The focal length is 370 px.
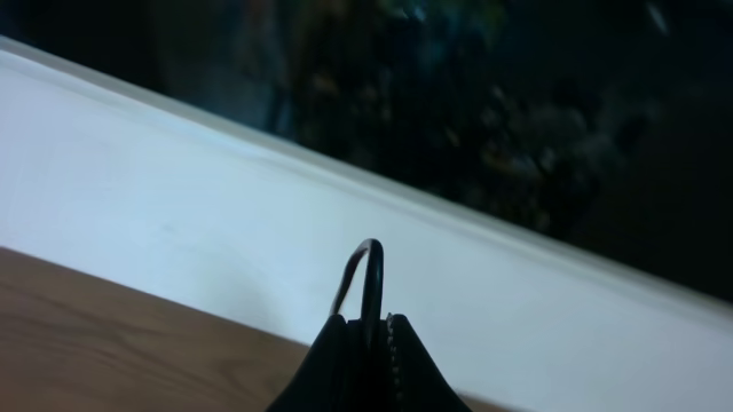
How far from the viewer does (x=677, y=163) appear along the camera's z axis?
604mm

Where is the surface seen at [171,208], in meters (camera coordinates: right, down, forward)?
(-0.340, 0.004, 0.635)

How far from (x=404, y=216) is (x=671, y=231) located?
484 millimetres

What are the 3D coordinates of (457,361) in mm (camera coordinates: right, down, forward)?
(179, 313, 749)

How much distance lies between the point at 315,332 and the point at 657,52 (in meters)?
0.737

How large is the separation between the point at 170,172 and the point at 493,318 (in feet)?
2.051

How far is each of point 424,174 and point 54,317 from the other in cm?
66.5

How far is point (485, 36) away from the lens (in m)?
0.535

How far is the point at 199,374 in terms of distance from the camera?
2.050ft

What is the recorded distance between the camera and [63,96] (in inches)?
22.15

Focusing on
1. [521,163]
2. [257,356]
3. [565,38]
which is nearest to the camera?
[565,38]

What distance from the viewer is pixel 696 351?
0.707 m

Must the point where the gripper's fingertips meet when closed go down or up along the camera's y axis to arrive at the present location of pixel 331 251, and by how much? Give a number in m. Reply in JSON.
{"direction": "down", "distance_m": 0.044}

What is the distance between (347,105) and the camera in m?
0.586

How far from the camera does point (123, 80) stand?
0.585 metres

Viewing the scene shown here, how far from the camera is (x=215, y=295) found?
0.712 m

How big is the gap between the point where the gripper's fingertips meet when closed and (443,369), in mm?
747

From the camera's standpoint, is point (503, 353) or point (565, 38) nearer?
point (565, 38)

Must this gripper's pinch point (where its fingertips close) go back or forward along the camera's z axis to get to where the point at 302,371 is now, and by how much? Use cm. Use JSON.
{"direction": "back", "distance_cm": 3.0}

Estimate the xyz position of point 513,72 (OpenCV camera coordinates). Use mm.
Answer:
(217, -201, 556)

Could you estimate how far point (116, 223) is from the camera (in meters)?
0.657

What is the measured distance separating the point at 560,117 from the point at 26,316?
36.14 inches

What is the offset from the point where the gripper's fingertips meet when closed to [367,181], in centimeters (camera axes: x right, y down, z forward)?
(-0.3, -7.4, 51.3)

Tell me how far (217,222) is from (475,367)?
1.897 feet

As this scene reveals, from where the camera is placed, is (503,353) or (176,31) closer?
(176,31)

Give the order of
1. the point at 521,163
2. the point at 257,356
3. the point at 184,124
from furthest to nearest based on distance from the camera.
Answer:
the point at 257,356 → the point at 521,163 → the point at 184,124

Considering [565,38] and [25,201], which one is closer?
[565,38]
